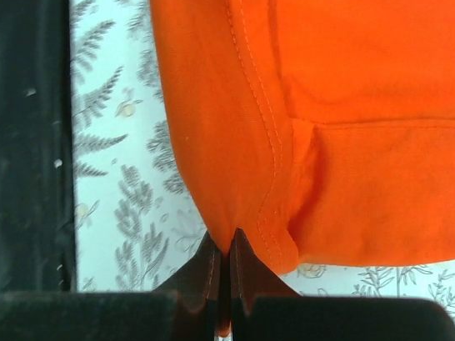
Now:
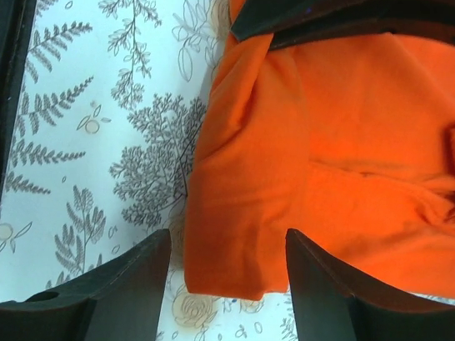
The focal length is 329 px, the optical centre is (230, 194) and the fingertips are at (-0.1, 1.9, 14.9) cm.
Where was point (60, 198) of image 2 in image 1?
[115, 178]
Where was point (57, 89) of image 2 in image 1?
[97, 85]
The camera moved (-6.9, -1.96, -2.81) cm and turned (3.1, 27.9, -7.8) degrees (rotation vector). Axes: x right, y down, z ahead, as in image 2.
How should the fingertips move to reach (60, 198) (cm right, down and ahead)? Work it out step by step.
Same point in image 1: (115, 178)
Lens distortion: small
Without the rotation = (115, 178) rotated by (-3.1, -27.9, 7.8) degrees = (-119, 158)
Shift in x = -119 − 60 = -179 px
Pixels from centre = -119 − 230 = -349 px
Depth = (focal length × move right − pixels from centre × move ahead) / shift = (329 × (-6.9) − (-349) × (-2.81)) / (-179) = (-2270.1 − 980.69) / (-179) = -3250.79 / (-179) = 18.2 cm
Right of the camera = (x − centre x) × depth / focal length = (60 − 230) × 18.2 / 329 = -9.4 cm
Down from the camera = (y − centre y) × depth / focal length = (198 − 194) × 18.2 / 329 = 0.2 cm
From the fingertips = (right, down, depth) − fingertips = (-9.4, 0.2, 18.2) − (-0.1, 1.9, 14.9) = (-9.3, -1.7, 3.3) cm
Between the fingers? no
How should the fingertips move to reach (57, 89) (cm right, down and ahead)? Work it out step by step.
Same point in image 1: (97, 85)
Lens distortion: small
Without the rotation = (97, 85) rotated by (-3.1, -27.9, 7.8) degrees = (-127, 27)
Shift in x = -127 − 57 = -184 px
Pixels from centre = -127 − 230 = -357 px
Depth = (focal length × move right − pixels from centre × move ahead) / shift = (329 × (-6.9) − (-357) × (-2.81)) / (-184) = (-2270.1 − 1003.17) / (-184) = -3273.27 / (-184) = 17.8 cm
Right of the camera ≈ -9.5 cm
Down from the camera ≈ -5.8 cm
From the fingertips = (right, down, depth) − fingertips = (-9.5, -5.8, 17.8) − (-0.1, 1.9, 14.9) = (-9.4, -7.7, 2.9) cm
Between the fingers? no
